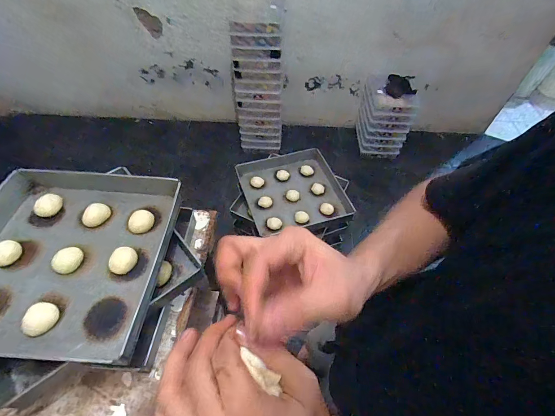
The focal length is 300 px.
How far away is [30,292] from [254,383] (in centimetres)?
66.8

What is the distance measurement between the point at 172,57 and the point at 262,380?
7.639 feet

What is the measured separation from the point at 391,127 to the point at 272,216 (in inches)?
41.47

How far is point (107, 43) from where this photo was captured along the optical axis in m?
1.991

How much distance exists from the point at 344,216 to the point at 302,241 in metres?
0.992

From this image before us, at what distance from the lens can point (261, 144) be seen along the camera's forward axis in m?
2.101

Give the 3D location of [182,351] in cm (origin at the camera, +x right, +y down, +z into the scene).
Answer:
(-7.1, 10.7, 21.9)

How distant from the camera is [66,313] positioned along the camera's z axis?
610 millimetres

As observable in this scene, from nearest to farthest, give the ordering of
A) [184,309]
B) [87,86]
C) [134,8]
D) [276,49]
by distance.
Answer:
[184,309]
[276,49]
[134,8]
[87,86]

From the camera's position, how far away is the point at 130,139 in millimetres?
2134

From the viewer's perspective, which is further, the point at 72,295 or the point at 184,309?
the point at 184,309

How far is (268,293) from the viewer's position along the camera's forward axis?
20.2cm

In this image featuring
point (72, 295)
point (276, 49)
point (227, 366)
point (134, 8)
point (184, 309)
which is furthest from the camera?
point (134, 8)

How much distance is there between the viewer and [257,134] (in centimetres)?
203.9

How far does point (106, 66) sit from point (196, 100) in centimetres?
63.9

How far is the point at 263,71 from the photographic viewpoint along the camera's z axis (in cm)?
169.0

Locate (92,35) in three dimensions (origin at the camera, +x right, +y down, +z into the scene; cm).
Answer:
(-117.5, -110.0, 193.1)

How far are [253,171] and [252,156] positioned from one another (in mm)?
838

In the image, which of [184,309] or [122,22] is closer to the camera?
[184,309]

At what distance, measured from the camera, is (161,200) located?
763 millimetres

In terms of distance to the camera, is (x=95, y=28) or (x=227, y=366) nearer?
(x=227, y=366)

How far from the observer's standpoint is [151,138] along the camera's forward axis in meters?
2.103

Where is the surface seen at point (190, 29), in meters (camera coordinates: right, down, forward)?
(-0.540, -1.112, 1.883)
